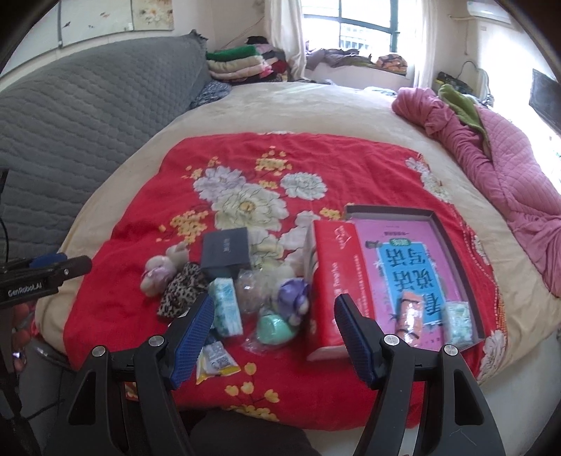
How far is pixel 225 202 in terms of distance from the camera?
18.54 inches

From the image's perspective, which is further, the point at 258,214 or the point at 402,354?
the point at 258,214

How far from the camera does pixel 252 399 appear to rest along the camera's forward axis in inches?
8.65

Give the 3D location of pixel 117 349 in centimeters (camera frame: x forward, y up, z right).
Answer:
(24.5, -17.6, -25.4)

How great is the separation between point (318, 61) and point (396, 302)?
9.474 ft

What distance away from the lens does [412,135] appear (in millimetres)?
746

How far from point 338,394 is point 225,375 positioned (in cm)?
15.1

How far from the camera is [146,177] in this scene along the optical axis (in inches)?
22.40

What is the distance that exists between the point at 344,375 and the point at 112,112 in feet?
3.493

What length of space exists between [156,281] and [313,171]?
44.2 centimetres

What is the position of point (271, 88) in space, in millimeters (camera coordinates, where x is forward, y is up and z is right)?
(1274, 1079, -37)

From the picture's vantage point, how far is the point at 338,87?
132.5cm

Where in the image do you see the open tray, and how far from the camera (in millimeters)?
(453, 257), 322 millimeters

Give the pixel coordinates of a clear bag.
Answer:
(273, 330)

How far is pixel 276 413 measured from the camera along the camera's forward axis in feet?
0.699

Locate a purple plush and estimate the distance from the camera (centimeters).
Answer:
(295,298), 25.7 centimeters

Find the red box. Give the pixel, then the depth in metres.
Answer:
(333, 281), 0.243 metres

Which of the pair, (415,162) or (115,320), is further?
(415,162)

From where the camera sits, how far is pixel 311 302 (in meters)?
0.247

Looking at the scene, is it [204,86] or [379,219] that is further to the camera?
[204,86]

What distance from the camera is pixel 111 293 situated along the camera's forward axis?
1.018ft
